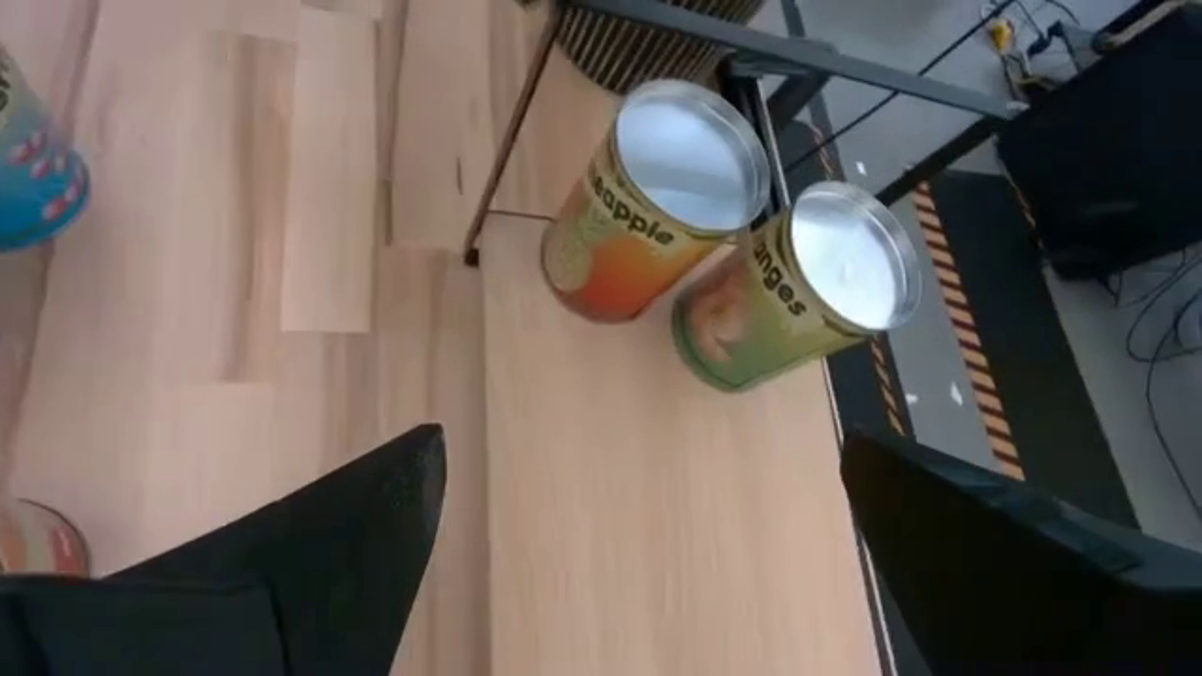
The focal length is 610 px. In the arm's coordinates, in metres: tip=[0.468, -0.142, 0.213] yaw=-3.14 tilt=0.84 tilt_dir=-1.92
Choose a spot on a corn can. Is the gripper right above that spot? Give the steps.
Corn can: pixel (44, 171)
Going straight down, the gripper lands at: (477, 537)
Error right in the image: about -0.192 m
Error up in the image: about 0.136 m
Image right, in the arm's axes = (cos(yaw), sin(yaw)) = (cos(-3.14), sin(-3.14)) = (-1.000, -0.002)
Image up, in the arm's axes = (-sin(yaw), cos(yaw)) = (0.002, -1.000)
Move = error right * image right + error up * image up = -0.192 * (-1.000, -0.002) + 0.136 * (0.002, -1.000) = (0.192, -0.136) m
Goal = tip + move = (0.468, -0.142) + (0.192, -0.136) = (0.660, -0.278) m
Distance to move = sqrt(0.192^2 + (-0.136)^2) = 0.235 m
Lined up (within 0.02 m)? 0.235 >= 0.02, so no
